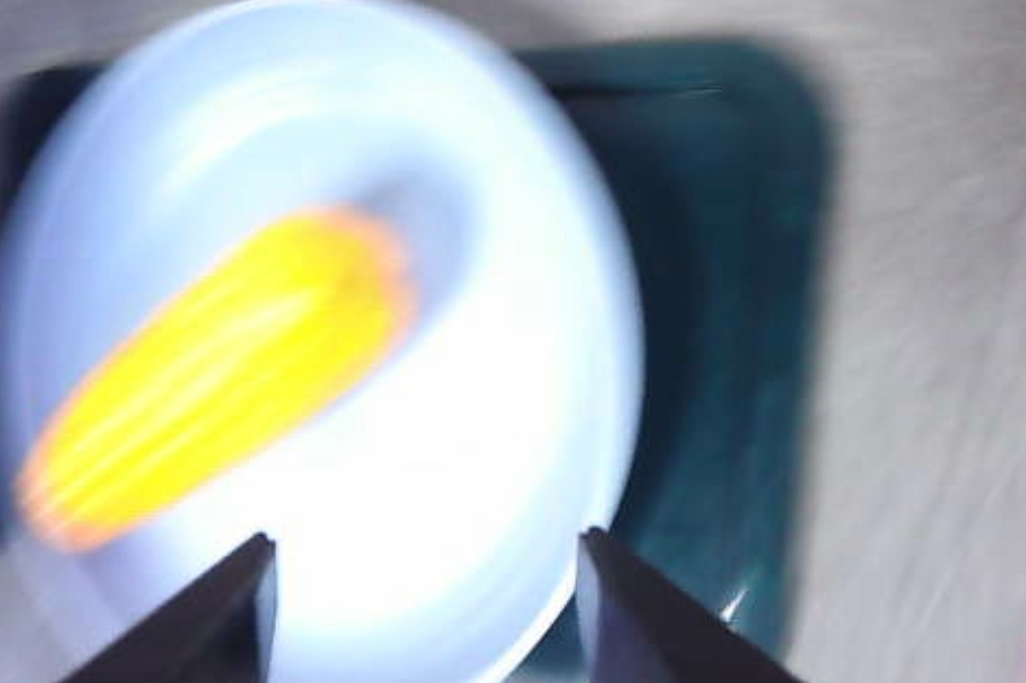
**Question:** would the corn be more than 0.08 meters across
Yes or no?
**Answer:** no

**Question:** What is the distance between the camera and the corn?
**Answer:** roughly 0.242 meters

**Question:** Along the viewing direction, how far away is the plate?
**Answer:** roughly 0.244 meters

